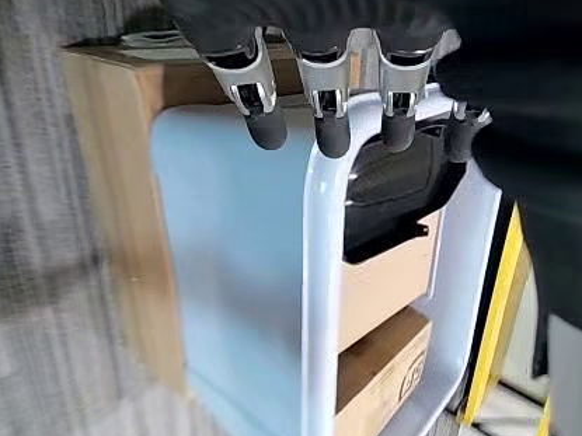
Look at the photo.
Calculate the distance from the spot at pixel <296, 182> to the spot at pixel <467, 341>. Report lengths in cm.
51.3 centimetres
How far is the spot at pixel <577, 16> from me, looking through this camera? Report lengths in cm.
4.7 centimetres
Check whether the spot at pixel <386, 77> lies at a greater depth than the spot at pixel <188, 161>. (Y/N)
N
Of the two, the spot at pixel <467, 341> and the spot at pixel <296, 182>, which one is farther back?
The spot at pixel <467, 341>
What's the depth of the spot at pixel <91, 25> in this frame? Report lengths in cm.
53.8 centimetres
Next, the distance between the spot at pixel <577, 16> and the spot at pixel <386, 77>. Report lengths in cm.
11.4 centimetres
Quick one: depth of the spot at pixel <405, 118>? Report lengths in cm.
17.5 centimetres
